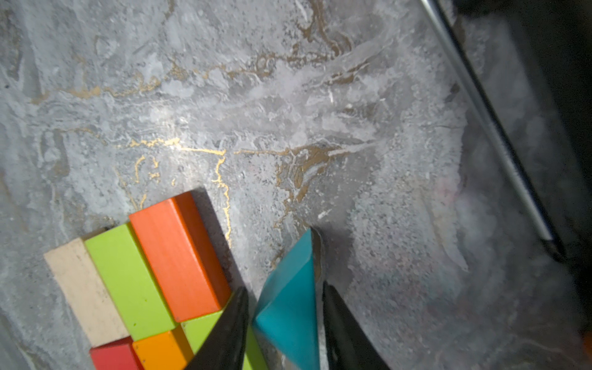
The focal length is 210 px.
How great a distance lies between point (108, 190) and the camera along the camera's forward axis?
4.68 inches

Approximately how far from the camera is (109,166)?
0.116 meters

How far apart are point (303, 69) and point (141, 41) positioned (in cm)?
8.3

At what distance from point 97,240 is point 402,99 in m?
0.167

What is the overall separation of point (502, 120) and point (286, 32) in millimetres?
105

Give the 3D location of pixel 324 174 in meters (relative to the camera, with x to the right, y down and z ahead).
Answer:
(0.019, -0.003, 0.105)

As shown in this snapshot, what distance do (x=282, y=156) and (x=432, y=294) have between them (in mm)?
104

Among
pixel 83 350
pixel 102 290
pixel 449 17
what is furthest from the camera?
pixel 83 350

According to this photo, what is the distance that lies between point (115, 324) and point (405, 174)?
176 millimetres

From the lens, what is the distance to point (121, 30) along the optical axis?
104mm

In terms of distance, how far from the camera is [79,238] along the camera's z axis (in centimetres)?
11.1

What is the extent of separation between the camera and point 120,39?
10.5 cm

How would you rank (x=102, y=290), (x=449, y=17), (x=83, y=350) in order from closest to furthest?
(x=449, y=17) → (x=102, y=290) → (x=83, y=350)

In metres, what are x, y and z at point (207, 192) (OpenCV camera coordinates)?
(-0.043, 0.006, 0.113)

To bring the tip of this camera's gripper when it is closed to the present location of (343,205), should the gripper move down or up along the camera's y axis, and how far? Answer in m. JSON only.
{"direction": "up", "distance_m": 0.039}

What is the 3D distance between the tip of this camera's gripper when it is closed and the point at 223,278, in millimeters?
42

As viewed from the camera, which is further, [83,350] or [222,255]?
[83,350]

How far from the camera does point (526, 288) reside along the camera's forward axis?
0.340 feet

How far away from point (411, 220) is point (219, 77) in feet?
0.383

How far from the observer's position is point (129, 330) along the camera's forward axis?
0.116 meters

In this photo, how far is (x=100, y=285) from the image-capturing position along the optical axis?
0.374 ft

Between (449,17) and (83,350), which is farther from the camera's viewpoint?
(83,350)

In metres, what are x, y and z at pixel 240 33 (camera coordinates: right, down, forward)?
(-0.022, -0.065, 0.098)

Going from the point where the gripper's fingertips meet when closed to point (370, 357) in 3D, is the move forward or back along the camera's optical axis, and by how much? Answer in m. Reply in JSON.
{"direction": "back", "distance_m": 0.034}

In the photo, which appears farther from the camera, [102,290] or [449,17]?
[102,290]

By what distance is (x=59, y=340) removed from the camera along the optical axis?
0.467 ft

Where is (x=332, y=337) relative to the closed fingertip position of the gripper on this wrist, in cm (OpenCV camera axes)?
(1.7, 0.6, -1.5)
